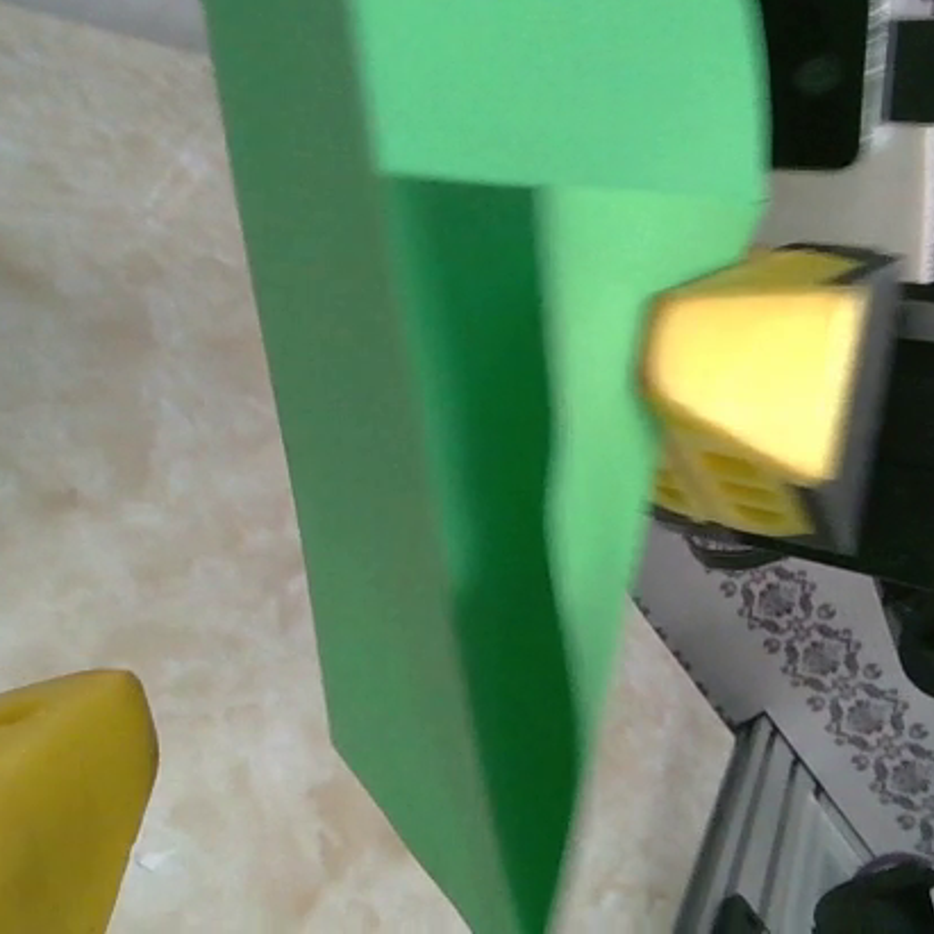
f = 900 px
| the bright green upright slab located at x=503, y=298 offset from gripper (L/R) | 0.007 meters left |
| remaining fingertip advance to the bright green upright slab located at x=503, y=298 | 0.032 meters |
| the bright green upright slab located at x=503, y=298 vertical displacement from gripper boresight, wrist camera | 0.036 meters up |
